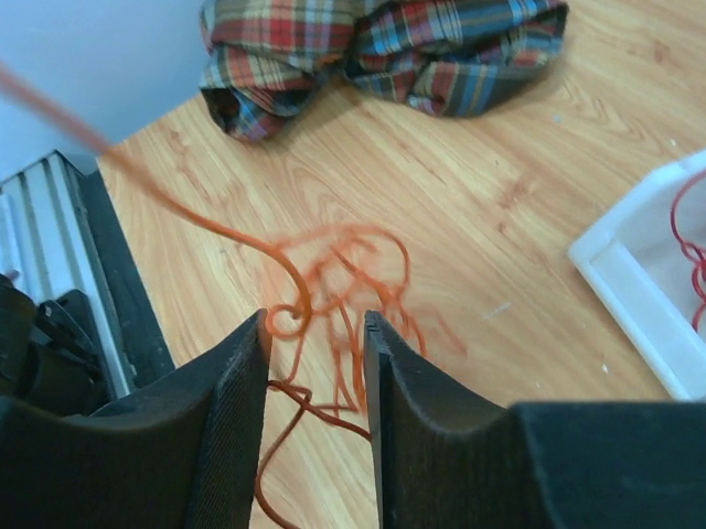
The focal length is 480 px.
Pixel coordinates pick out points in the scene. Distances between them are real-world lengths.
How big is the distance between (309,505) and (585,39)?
43.5 cm

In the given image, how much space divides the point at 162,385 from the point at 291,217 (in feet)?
1.03

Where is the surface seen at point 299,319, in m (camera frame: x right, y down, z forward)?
(-0.039, 0.040, 0.347)

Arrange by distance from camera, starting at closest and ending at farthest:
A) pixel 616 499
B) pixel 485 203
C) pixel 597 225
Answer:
pixel 616 499 → pixel 597 225 → pixel 485 203

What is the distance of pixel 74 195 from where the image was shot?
49.3cm

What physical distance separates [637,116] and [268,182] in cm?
30.1

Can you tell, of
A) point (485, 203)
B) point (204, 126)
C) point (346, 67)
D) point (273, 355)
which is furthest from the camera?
point (204, 126)

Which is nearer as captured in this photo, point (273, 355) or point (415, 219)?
point (273, 355)

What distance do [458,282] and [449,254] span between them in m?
0.02

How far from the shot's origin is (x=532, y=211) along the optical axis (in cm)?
34.7

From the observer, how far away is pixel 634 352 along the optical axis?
0.936 ft

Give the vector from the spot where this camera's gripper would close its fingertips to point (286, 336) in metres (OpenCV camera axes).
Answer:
(-0.038, 0.034, 0.193)

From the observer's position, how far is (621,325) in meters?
0.27

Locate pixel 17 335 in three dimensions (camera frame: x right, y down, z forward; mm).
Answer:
(-190, 40, 260)

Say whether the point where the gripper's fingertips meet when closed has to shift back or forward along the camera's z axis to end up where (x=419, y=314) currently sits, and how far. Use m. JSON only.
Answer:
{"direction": "forward", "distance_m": 0.179}

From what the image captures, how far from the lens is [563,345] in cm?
29.7

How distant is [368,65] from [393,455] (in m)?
0.40

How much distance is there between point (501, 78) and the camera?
1.229ft

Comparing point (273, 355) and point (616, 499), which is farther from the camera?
point (273, 355)

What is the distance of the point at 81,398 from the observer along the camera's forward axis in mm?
323

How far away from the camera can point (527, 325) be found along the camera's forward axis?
30.8 centimetres

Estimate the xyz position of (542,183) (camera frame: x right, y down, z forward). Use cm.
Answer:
(14.1, -6.1, 35.8)

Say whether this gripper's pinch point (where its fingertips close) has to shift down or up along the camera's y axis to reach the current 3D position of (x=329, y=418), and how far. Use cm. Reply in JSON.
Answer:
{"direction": "down", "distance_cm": 8.1}

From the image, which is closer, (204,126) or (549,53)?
(549,53)

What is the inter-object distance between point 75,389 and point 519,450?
35.7 centimetres

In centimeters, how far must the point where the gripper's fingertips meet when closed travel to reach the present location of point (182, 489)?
8.6

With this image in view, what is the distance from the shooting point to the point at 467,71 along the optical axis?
1.239ft
